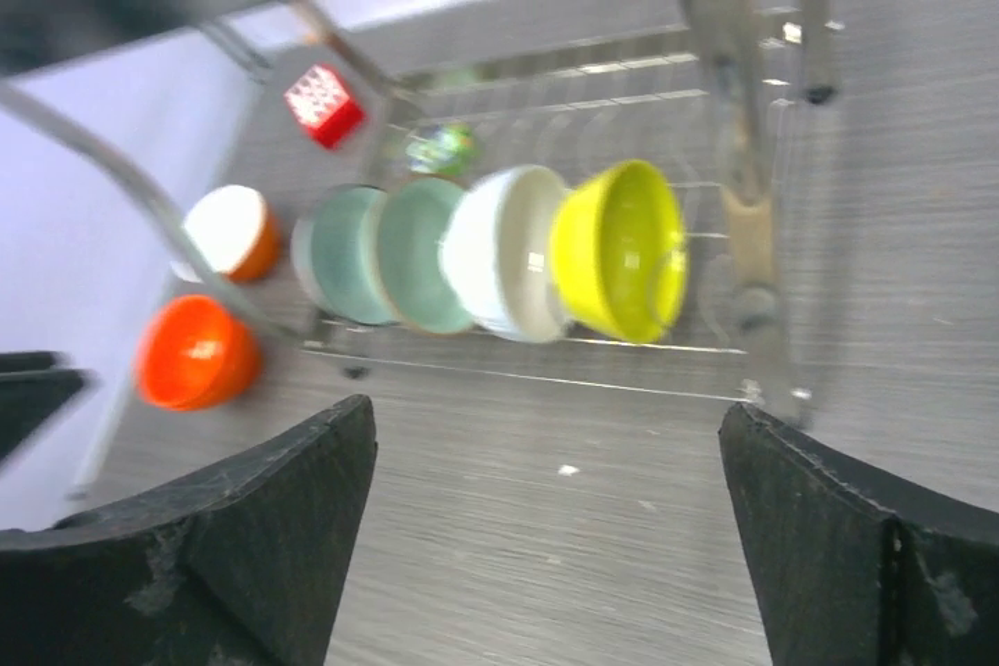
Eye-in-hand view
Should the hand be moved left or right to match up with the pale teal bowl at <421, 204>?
left

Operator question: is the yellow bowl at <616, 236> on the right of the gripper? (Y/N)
Y

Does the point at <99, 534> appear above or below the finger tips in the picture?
The point at <99, 534> appears below the finger tips in the picture.

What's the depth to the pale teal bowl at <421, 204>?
Roughly 43.5 cm from the viewpoint.

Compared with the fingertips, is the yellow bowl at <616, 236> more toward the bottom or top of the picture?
The yellow bowl at <616, 236> is nearer the top of the picture than the fingertips.

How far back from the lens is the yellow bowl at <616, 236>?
That's 37.1 cm.

